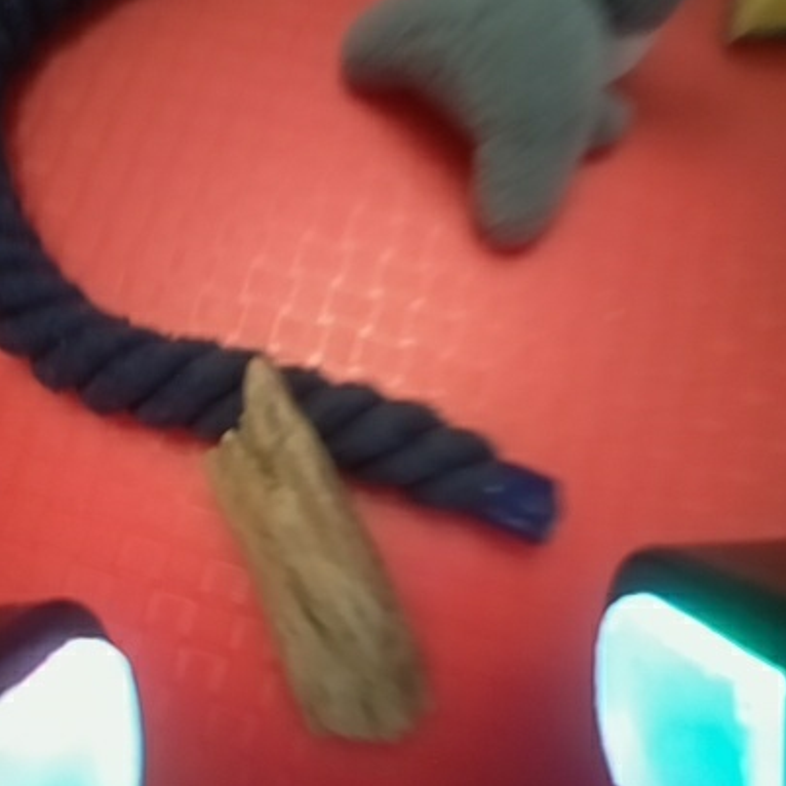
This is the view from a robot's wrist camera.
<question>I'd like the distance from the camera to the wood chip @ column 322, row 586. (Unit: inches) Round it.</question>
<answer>4 inches</answer>
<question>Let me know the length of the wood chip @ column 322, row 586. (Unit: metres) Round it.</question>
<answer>0.06 metres</answer>
